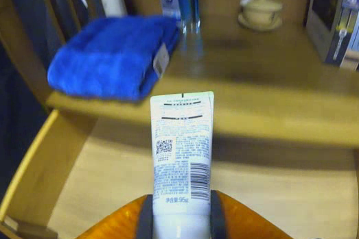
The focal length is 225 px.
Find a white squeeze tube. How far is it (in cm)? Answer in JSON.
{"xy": [182, 168], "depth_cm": 13.2}
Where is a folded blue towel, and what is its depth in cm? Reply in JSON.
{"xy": [110, 55], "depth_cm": 28.4}
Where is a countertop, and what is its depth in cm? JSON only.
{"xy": [285, 86], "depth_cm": 28.4}
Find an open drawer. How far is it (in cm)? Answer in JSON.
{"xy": [93, 175], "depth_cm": 32.0}
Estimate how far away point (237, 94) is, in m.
0.283
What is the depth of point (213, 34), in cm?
41.4
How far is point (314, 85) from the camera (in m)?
0.279
